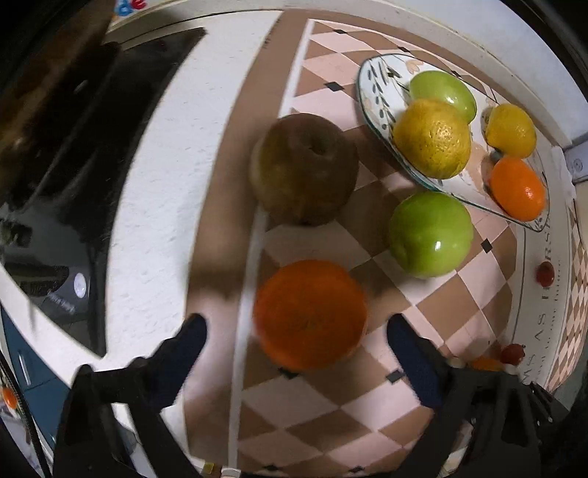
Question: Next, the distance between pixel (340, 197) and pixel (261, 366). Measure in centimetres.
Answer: It comes to 12.4 cm.

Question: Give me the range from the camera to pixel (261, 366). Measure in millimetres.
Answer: Close to 145 mm.

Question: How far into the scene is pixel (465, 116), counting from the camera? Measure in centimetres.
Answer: I'd estimate 11.6 cm.

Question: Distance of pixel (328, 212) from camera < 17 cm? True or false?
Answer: True.

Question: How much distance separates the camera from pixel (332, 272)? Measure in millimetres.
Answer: 113 mm or so.

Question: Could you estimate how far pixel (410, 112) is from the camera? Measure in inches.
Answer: The depth is 4.3 in.

